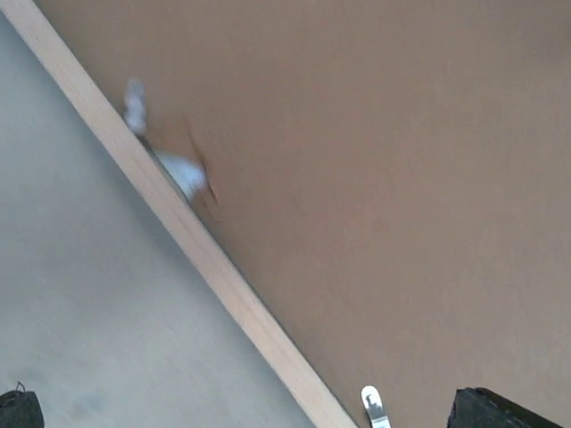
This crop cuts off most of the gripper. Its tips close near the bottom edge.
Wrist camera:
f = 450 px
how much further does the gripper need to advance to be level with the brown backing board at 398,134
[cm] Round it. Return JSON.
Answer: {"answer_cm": 15}
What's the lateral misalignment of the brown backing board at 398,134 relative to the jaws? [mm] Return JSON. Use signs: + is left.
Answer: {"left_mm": -76}
